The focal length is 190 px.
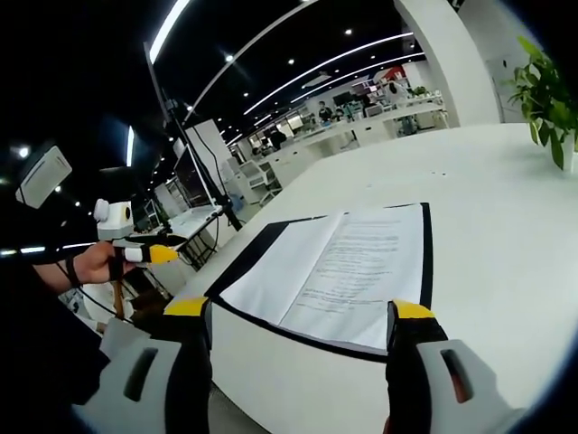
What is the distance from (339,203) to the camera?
53.0 centimetres

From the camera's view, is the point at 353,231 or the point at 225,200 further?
the point at 225,200

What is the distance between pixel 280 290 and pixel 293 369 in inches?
6.00

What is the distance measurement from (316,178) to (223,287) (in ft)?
2.042

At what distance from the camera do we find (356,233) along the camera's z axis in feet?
1.176

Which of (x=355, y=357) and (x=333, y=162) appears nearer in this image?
(x=355, y=357)

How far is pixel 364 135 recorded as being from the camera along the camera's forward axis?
2.106 meters

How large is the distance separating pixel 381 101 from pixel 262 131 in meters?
3.529

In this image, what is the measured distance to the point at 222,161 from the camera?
164.91 inches

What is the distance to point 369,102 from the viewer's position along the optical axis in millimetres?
3708

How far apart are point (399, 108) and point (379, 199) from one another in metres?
2.946

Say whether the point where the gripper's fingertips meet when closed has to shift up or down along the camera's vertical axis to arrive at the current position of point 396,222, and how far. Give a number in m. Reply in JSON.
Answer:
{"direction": "up", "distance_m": 0.058}

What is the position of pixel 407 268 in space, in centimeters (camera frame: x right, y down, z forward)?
(15.7, 6.8, 23.1)

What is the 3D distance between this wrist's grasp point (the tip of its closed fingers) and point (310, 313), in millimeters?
143

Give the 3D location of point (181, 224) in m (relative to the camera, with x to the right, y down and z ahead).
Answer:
(-0.532, 0.017, 0.769)

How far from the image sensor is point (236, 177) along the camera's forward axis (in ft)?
12.046

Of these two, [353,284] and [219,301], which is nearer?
[353,284]

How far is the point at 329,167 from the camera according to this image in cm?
93.0

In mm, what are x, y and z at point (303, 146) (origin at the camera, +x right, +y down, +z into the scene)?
(112, -1073, 2625)

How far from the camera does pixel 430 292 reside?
0.613 feet

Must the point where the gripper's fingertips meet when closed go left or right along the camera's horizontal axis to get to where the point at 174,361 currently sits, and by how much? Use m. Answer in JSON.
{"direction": "left", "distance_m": 0.065}

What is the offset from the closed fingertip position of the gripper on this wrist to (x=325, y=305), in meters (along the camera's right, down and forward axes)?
(0.038, 0.057, 0.125)

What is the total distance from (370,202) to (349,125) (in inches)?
108.22

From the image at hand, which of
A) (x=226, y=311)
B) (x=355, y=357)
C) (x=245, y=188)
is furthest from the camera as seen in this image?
(x=245, y=188)

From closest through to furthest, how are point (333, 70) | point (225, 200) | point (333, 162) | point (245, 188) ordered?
point (225, 200) → point (333, 162) → point (245, 188) → point (333, 70)

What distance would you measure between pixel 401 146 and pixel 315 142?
80.80 inches

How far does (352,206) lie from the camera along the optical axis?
48.1cm
